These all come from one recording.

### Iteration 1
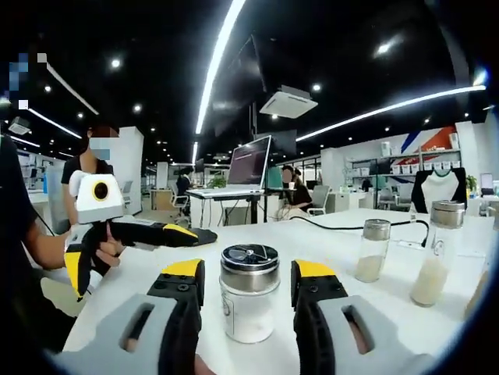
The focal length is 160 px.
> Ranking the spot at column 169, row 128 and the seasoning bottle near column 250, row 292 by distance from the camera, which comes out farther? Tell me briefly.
the spot at column 169, row 128
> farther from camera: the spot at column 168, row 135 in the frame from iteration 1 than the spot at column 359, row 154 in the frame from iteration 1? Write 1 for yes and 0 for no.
1

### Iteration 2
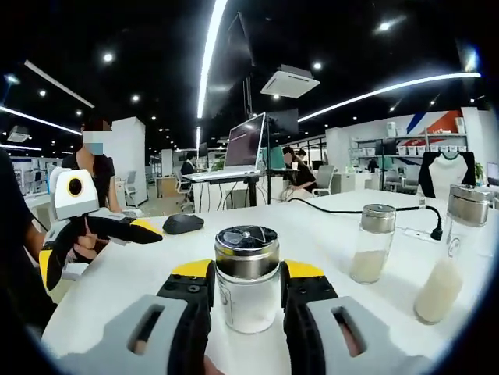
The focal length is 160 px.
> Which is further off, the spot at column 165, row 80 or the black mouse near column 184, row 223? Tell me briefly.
The spot at column 165, row 80 is further away.
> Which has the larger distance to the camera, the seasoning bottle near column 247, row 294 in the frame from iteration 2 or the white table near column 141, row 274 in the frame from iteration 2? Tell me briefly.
The more distant is the white table.
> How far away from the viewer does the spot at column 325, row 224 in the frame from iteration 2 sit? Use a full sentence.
The camera is 0.35 m from the spot at column 325, row 224 in the frame from iteration 2.
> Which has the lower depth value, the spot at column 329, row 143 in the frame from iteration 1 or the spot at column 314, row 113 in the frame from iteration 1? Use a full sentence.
Pretty sure it's the spot at column 314, row 113 in the frame from iteration 1.
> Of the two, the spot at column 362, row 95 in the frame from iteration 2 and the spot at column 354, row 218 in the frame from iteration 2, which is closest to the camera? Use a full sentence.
Pretty sure it's the spot at column 354, row 218 in the frame from iteration 2.
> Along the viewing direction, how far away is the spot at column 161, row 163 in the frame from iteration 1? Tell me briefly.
5.59 m from the camera.
